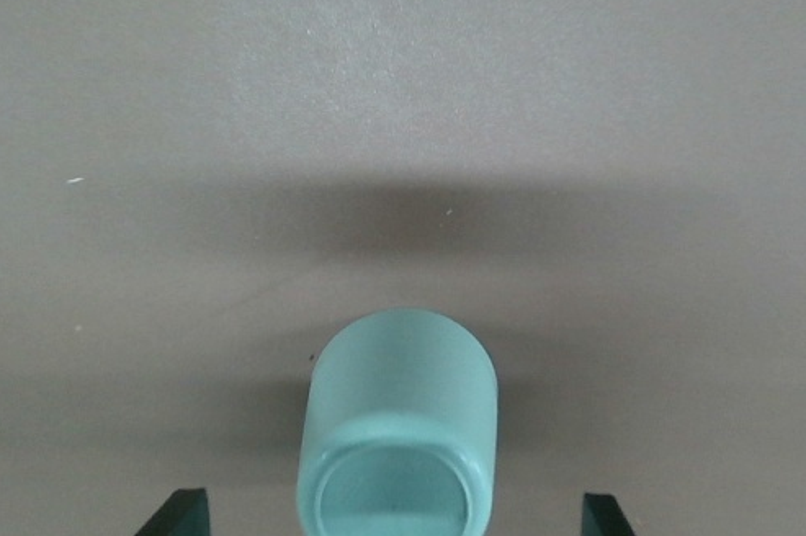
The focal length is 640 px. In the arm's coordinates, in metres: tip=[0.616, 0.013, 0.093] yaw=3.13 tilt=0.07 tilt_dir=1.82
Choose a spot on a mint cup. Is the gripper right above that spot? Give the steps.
Mint cup: at (401, 415)
Going straight down, the gripper lands at: (404, 480)
Offset right in the picture ~ 0.000 m
Offset up in the picture ~ 0.018 m
Picture right, in the arm's axes = (cos(yaw), sin(yaw)) = (cos(3.13), sin(3.13)) = (-1.000, 0.012)
Picture up, in the arm's axes = (-sin(yaw), cos(yaw)) = (-0.012, -1.000)
Move = offset right * picture right + offset up * picture up = 0.000 * (-1.000, 0.012) + 0.018 * (-0.012, -1.000) = (0.000, -0.018) m
Target = tip + move = (0.616, 0.013) + (0.000, -0.018) = (0.616, -0.005) m
Distance to move = sqrt(0.000**2 + (-0.018)**2) = 0.018 m
Lined up (within 0.02 m)? 0.018 < 0.02, so yes
